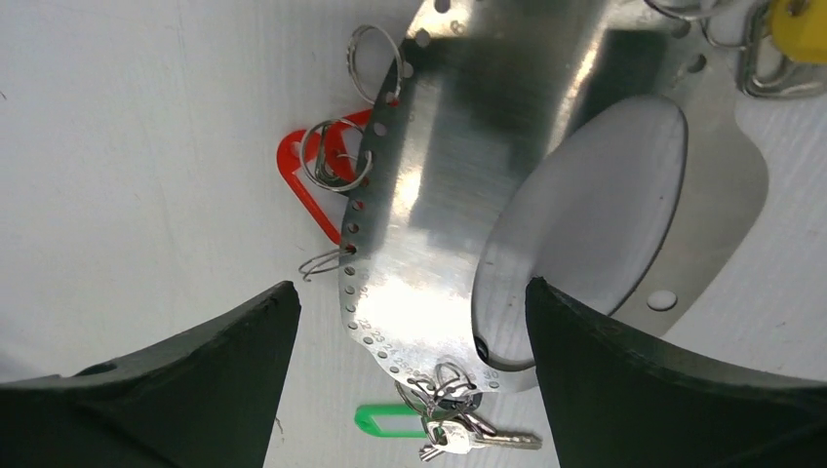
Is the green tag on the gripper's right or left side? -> left
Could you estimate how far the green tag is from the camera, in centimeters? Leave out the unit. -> 21.5
